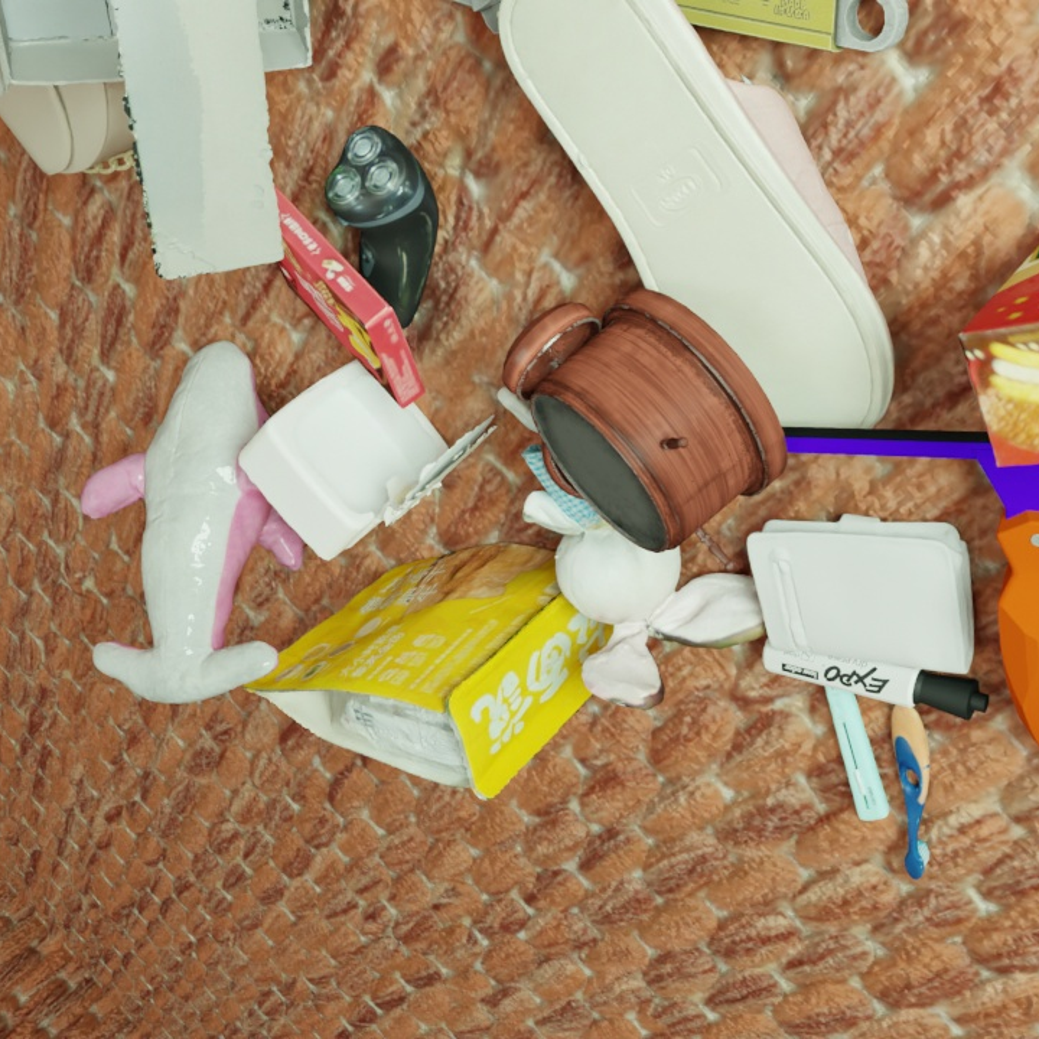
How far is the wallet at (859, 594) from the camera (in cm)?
70.6
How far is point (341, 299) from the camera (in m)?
0.796
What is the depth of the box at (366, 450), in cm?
83.6
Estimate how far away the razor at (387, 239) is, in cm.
76.8
